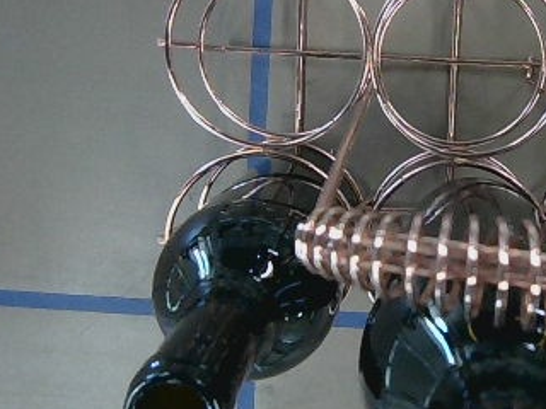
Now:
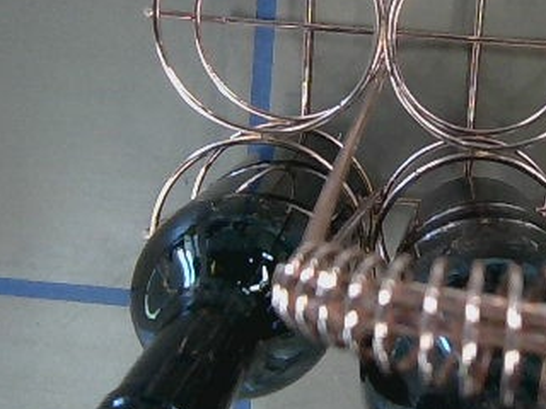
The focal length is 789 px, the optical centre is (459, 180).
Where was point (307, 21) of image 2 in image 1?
[299, 48]
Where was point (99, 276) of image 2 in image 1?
[112, 287]
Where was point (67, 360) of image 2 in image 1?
[81, 367]
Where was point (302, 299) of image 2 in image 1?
[318, 248]
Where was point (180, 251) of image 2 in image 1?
[195, 250]
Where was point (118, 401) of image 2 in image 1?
[155, 363]
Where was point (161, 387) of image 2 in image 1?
[190, 354]
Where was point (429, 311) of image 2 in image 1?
[411, 252]
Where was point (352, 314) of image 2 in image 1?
[355, 257]
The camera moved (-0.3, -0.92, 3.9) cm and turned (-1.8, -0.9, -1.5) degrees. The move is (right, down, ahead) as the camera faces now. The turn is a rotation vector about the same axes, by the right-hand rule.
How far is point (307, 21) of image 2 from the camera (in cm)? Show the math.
Same point in image 1: (299, 48)
Lens distortion: small
Corrected for the turn = (299, 48) rotated by (1.8, 0.9, 1.5) degrees = (315, 19)
Shift in x = 315 - 307 = 8 px, too small to triangulate
Estimated depth: about 40.6 cm
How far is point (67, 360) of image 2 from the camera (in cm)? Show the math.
Same point in image 1: (81, 367)
Lens distortion: small
Corrected for the turn = (81, 367) rotated by (1.8, 0.9, 1.5) degrees = (94, 330)
Shift in y = 330 - 360 = -30 px
Pixels from centre = 330 - 180 = 150 px
Depth = (focal length * move down - pixels from centre * move ahead) / shift = (789 * (-0.92) - 150 * 3.9) / (-30) = (-725.88 - 585) / (-30) = -1310.88 / (-30) = 43.7 cm
